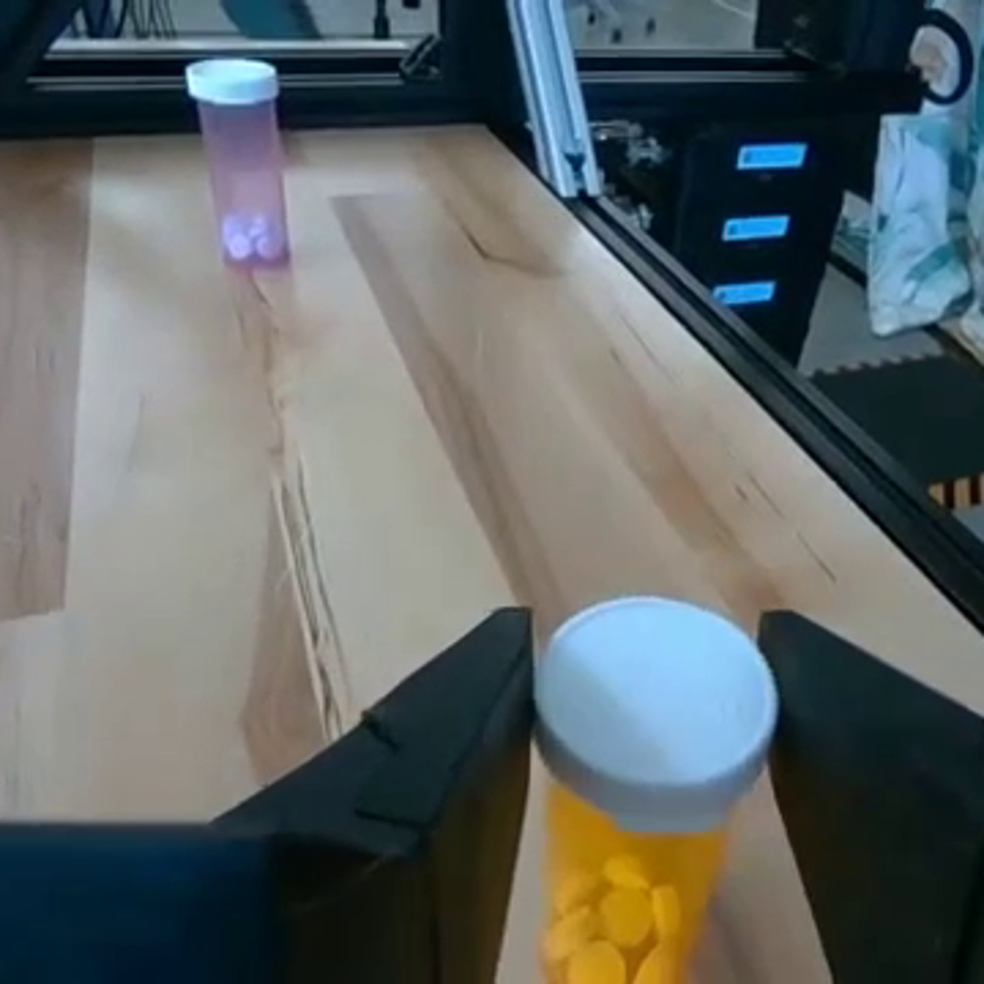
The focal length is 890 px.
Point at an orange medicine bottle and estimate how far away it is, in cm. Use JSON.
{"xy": [657, 701], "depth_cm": 9.3}
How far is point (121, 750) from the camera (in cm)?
15.4
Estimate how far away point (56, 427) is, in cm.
22.4
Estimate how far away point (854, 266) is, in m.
2.50
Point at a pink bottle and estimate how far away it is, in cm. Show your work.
Pixel: (230, 83)
Opposite edges: (231, 62), (244, 263)
Span in the image = √((244 - 231)² + (263 - 62)²) = 201 px
True span ≈ 6.3 cm
Distance from the camera = focal length × true span / span in the image = 890 × 6.3 / 201 = 27.9 cm
